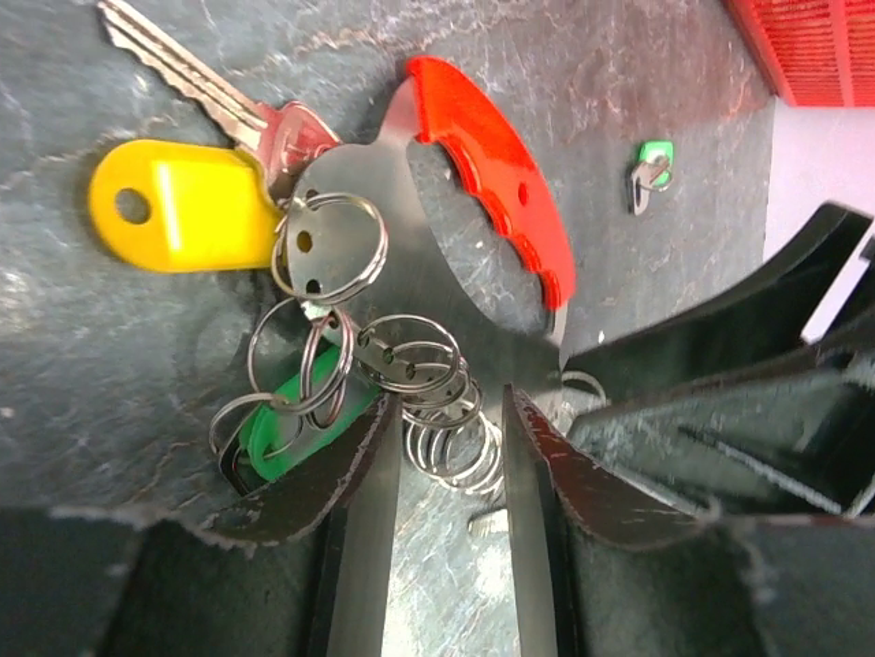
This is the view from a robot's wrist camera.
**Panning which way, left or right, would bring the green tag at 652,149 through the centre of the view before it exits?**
right

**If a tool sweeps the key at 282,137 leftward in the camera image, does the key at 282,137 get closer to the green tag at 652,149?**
no

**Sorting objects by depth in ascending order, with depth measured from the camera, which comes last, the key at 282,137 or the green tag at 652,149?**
the green tag

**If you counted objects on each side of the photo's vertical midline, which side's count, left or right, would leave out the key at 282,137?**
right

